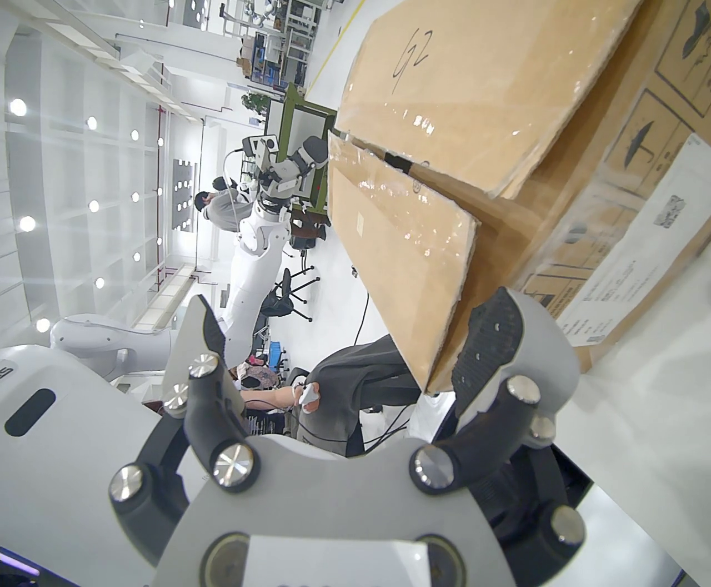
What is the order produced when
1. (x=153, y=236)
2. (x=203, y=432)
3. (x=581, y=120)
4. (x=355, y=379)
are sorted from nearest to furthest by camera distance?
(x=203, y=432) → (x=581, y=120) → (x=355, y=379) → (x=153, y=236)

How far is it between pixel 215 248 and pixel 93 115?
3097 millimetres

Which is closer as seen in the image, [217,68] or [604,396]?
[604,396]

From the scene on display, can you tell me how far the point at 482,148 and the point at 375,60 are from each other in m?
0.209

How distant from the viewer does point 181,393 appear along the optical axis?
0.077 meters

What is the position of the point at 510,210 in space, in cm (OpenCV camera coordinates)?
(7.2, -3.2, 11.4)

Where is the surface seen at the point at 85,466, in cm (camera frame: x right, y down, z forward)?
(-29.0, 20.5, 26.5)

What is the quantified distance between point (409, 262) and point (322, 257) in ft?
10.529

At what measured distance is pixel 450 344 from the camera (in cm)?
14.6

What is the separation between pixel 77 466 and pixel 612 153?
1.619 ft

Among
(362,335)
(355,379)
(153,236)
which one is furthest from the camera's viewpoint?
(153,236)

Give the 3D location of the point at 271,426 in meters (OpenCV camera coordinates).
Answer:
(-0.301, 0.576, 1.038)

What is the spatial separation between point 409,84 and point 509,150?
0.122 m

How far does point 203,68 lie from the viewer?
15.020ft

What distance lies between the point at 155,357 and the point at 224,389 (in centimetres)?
59.8

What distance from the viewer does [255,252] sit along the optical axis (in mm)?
581

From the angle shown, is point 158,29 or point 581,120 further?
point 158,29

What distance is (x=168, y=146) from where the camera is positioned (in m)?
5.707

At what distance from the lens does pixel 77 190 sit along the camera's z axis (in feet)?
13.381

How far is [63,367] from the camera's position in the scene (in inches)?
13.02

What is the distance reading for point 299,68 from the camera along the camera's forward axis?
4.792 metres

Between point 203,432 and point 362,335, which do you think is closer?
point 203,432

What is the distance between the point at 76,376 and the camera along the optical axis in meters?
0.336
